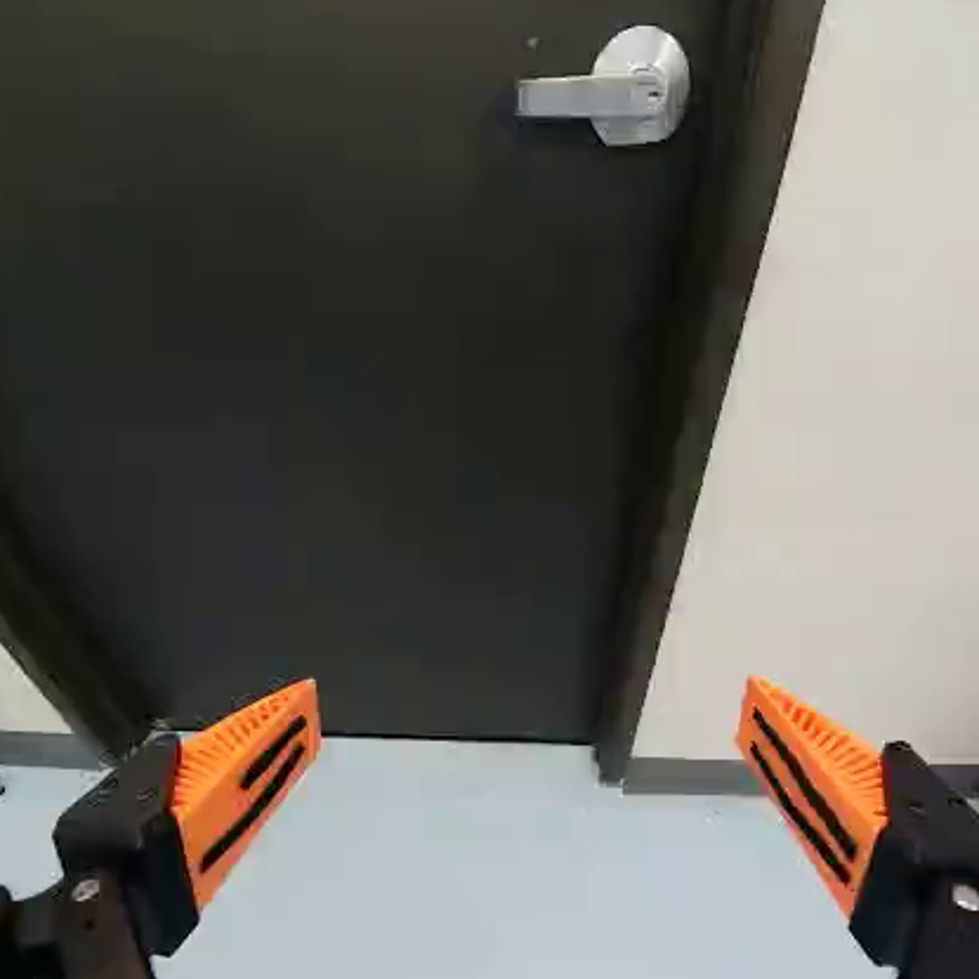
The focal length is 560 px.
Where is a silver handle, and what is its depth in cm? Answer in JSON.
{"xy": [633, 95], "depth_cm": 43.2}
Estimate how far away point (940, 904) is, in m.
0.101
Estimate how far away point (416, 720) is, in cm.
105.9
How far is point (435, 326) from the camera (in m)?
0.605
